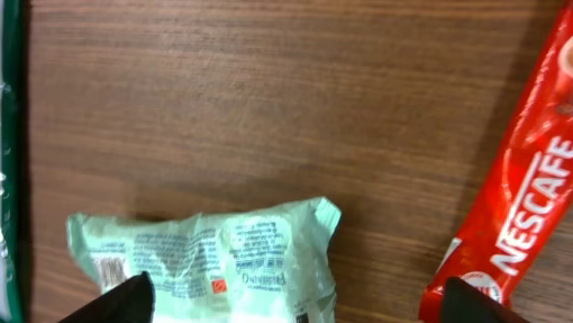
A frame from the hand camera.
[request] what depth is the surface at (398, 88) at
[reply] approximately 0.13 m
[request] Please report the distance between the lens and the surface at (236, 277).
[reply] approximately 0.14 m
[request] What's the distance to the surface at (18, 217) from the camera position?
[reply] approximately 0.21 m
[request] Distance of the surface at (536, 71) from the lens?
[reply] approximately 0.11 m
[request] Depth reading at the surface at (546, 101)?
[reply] approximately 0.11 m
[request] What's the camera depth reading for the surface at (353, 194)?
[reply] approximately 0.15 m
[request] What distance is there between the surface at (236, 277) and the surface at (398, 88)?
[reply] approximately 0.09 m
